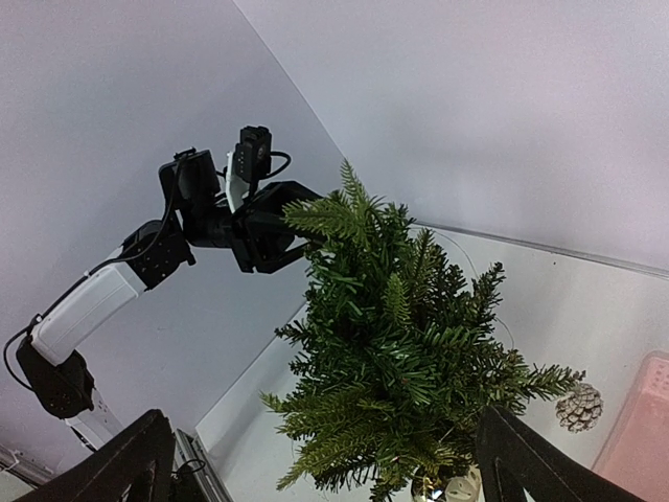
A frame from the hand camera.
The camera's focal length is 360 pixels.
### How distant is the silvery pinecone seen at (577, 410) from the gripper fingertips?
Around 0.249m, I'd say.

